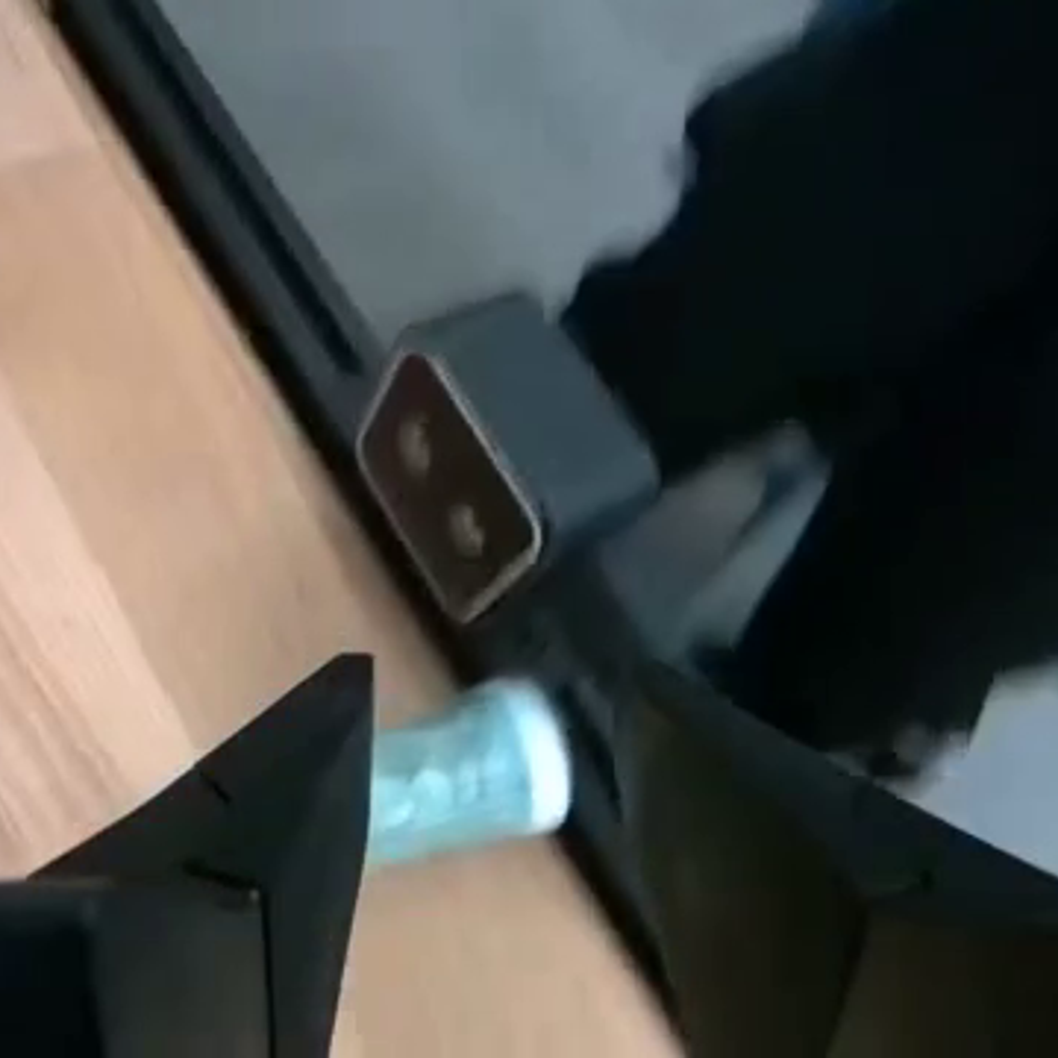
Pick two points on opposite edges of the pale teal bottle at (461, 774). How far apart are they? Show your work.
Actual size ≈ 2.4 cm
Edge pixels: (449, 710), (476, 845)
Size in pixels = √((476 - 449)² + (845 - 710)²) = 138 px
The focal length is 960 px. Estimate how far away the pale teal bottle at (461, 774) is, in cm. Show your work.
Distance = focal length × actual size / size in pixels = 960 × 2.4 / 138 = 16.7 cm
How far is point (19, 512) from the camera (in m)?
0.189
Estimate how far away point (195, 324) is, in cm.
21.5
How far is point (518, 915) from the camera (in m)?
0.179
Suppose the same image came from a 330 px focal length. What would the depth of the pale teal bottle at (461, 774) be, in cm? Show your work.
Distance = focal length × actual size / size in pixels = 330 × 2.4 / 138 = 5.7 cm
